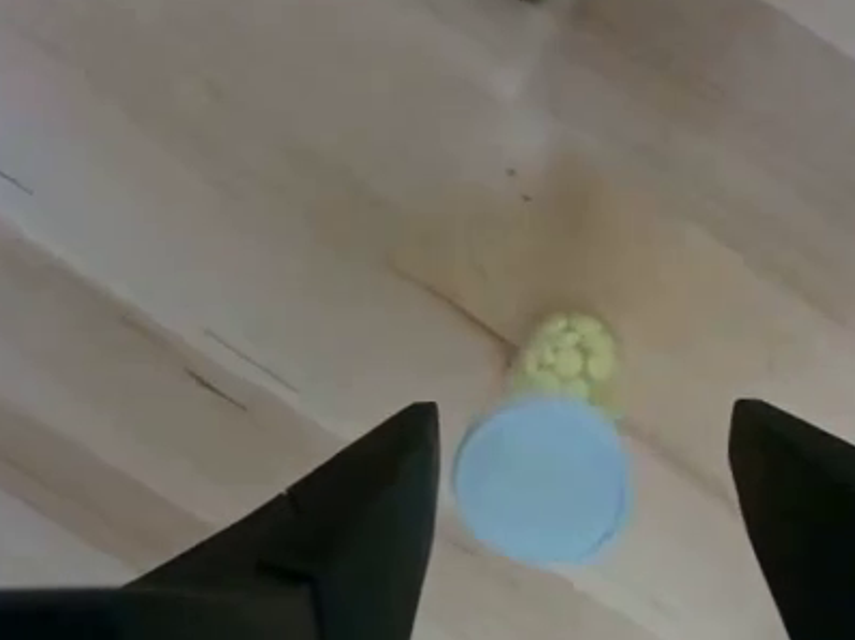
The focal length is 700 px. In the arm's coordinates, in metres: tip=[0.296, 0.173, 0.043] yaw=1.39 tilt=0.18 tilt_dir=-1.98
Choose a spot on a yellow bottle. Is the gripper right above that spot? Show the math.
Yellow bottle: pixel (551, 454)
Going straight down, the gripper lands at: (602, 437)
Offset right in the image ~ -0.007 m
Offset up in the image ~ 0.000 m
Image right, in the arm's axes = (cos(yaw), sin(yaw)) = (cos(1.39), sin(1.39)) = (0.180, 0.984)
Image up, in the arm's axes = (-sin(yaw), cos(yaw)) = (-0.984, 0.180)
Move = offset right * image right + offset up * image up = -0.007 * (0.180, 0.984) + 0.000 * (-0.984, 0.180) = (-0.001, -0.007) m
Target = tip + move = (0.296, 0.173) + (-0.001, -0.007) = (0.295, 0.166) m
Length of the move = sqrt((-0.001)**2 + (-0.007)**2) = 0.007 m
Lined up (within 0.02 m)? 0.007 < 0.02, so yes
